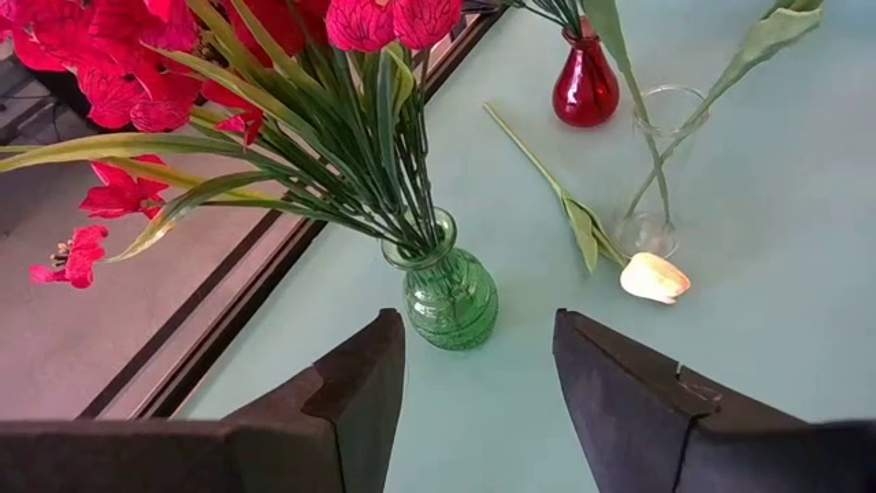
(1) If the rosebud at [656, 278] is the target, is a rightward correction in the camera view the wrong move?
Solution: no
(2) If the rosebud at [656, 278] stays put and the green vase at [449, 295] is nudged sideways toward it, is the green vase at [449, 295] nudged left or right?
Solution: right
